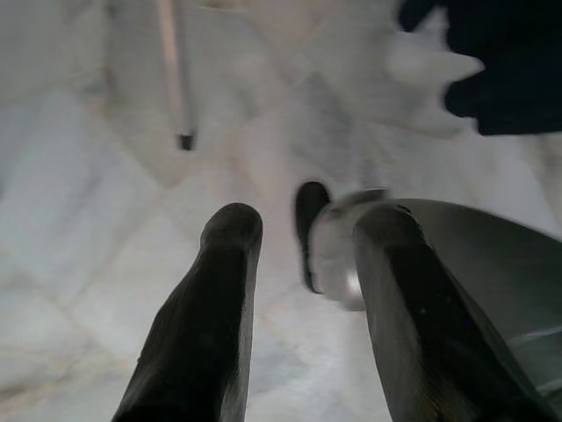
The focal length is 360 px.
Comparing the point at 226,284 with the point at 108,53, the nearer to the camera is the point at 226,284.
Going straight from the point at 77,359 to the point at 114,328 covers 8.2 cm.
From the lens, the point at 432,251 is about 7.6 cm away.
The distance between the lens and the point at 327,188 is 59.8 cm.
